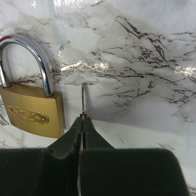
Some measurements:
(1) Say the depth of the brass padlock near (32,112). I need it in centimetres.
Solution: ~15.4 cm
(2) how long the brass padlock near (32,112) is (centimetres)?
Solution: ~10.2 cm
(3) what's the real distance the brass padlock near (32,112) to the key near (82,100)
I need it in centimetres.
Solution: ~5.1 cm
